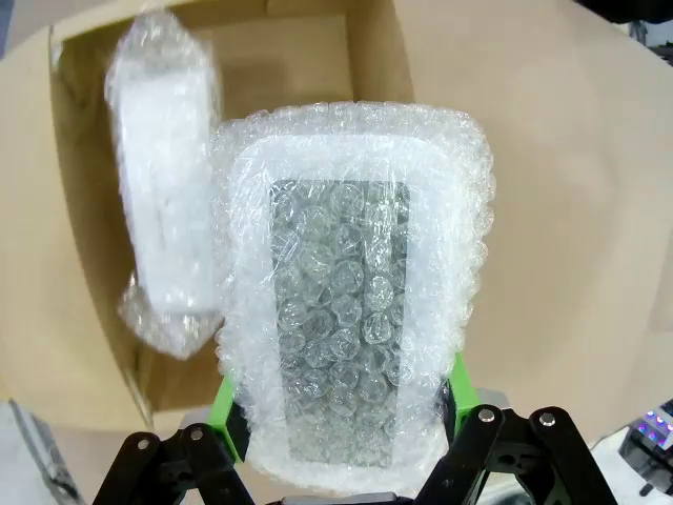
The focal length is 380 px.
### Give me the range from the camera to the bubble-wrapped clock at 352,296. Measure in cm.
about 10.3 centimetres

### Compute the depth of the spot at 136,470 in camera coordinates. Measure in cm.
about 8.0 centimetres

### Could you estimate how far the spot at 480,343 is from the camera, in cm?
about 35.4 centimetres

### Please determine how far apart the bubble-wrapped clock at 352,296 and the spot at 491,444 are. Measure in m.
about 0.054 metres

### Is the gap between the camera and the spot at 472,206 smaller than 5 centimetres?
no

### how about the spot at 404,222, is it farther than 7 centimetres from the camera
yes

